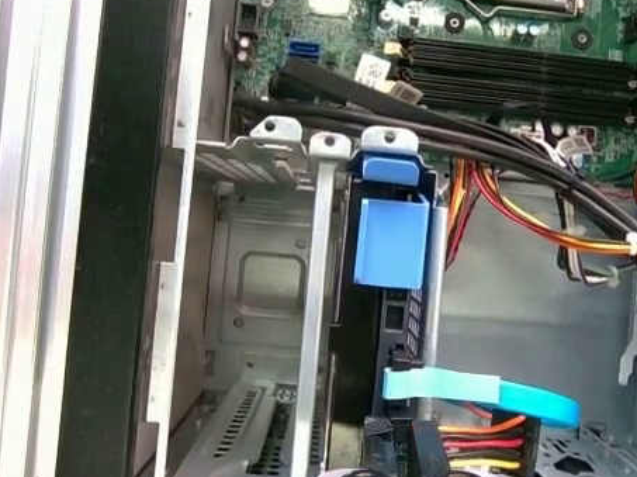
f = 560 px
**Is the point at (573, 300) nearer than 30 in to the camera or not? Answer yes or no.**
Yes

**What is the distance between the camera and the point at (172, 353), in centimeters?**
16 cm

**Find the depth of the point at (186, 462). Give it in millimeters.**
207 mm

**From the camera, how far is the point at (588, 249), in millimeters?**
225 mm

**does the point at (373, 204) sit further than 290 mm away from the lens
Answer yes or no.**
No

